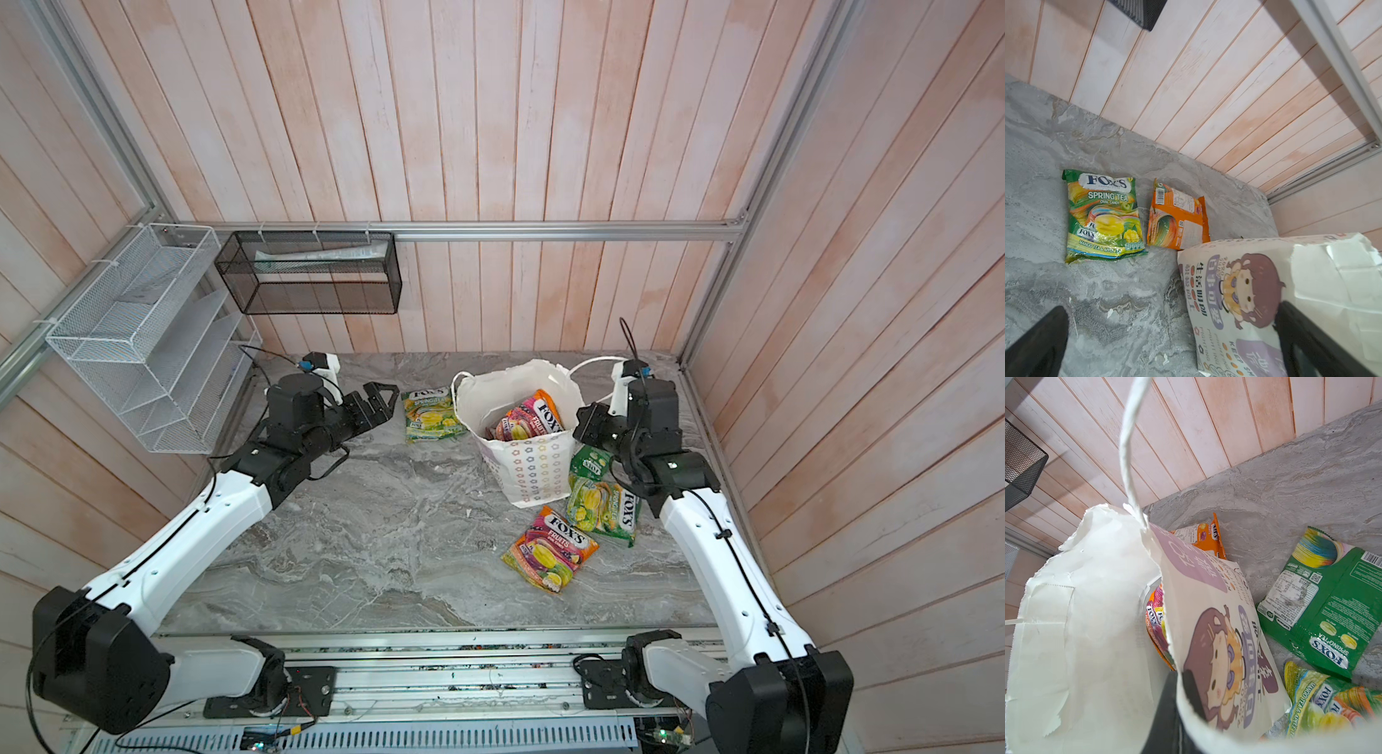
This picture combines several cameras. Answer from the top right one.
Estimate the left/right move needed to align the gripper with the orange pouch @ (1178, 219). Right by 0.5 in
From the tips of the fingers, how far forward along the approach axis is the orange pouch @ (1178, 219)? Approx. 11.9 in
